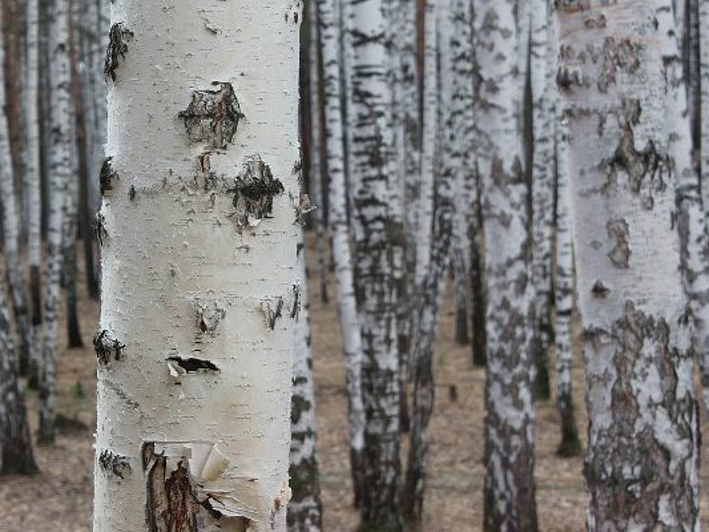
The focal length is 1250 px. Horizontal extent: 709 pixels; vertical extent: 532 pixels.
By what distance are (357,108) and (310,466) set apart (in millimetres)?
2193

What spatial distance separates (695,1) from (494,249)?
15.6 meters

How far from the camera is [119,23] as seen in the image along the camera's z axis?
5.18 feet

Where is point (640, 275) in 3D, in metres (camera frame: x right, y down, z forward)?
(0.81, 0.03, 3.57)

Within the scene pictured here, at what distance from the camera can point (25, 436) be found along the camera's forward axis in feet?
33.7

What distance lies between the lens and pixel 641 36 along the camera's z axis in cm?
354

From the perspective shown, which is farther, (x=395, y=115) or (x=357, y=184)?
(x=395, y=115)

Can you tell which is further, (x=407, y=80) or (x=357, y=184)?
(x=407, y=80)

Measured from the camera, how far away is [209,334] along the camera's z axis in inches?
59.9

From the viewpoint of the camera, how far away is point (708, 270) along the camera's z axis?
214 inches

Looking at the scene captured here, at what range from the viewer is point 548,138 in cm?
1059

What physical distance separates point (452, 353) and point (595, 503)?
1348cm

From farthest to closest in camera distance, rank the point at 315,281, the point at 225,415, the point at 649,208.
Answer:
the point at 315,281 → the point at 649,208 → the point at 225,415

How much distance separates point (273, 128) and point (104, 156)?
9.3 inches

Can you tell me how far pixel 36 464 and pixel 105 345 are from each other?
9.37m

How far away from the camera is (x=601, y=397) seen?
12.2ft

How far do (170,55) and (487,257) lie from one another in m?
5.90

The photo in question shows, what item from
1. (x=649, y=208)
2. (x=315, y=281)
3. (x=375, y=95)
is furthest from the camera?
(x=315, y=281)

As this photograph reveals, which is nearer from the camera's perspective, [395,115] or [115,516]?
[115,516]

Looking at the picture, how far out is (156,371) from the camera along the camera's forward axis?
153 centimetres

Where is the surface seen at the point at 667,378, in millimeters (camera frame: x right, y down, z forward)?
(902, 325, 3655)

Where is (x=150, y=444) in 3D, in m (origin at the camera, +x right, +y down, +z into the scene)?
(-0.25, 0.22, 1.54)

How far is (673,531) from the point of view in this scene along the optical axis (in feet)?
11.9
